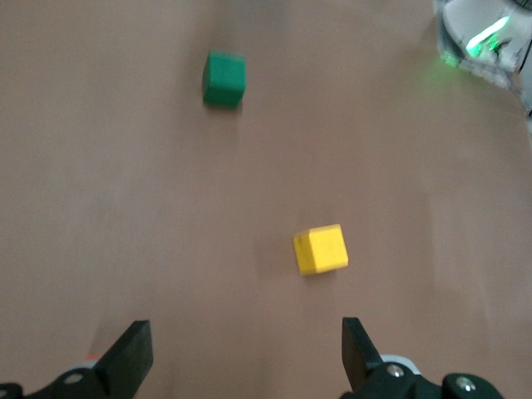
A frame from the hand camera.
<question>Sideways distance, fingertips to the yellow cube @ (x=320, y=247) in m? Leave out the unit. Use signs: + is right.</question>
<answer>+0.077</answer>
